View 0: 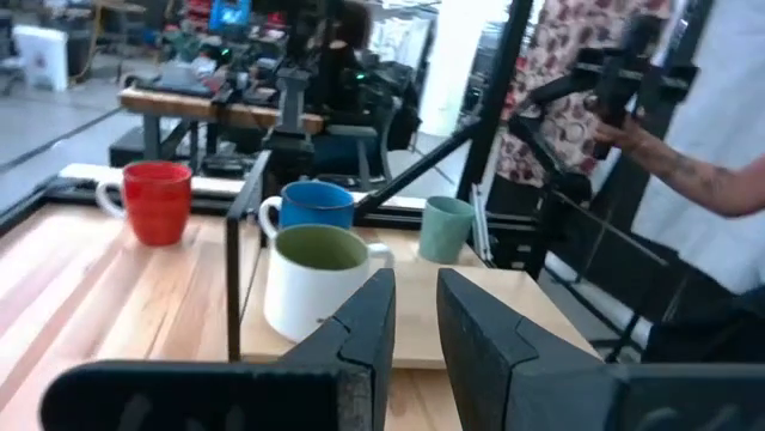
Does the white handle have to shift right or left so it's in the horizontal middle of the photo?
Right.
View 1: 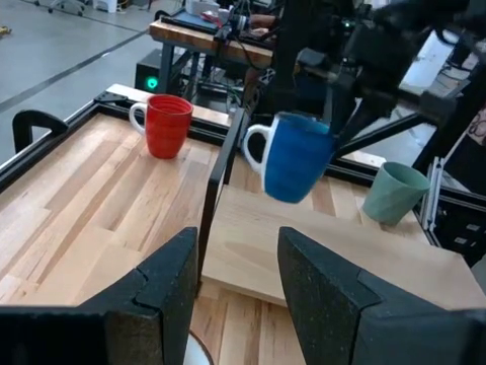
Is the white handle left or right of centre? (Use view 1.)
Left.
